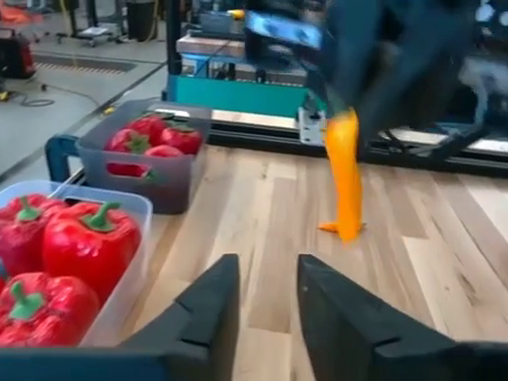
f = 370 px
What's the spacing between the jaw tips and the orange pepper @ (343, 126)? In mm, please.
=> 79 mm
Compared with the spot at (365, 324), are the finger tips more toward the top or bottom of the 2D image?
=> top
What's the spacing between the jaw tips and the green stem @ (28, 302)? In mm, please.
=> 184 mm
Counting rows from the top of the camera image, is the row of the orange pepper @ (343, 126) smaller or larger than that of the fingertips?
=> smaller
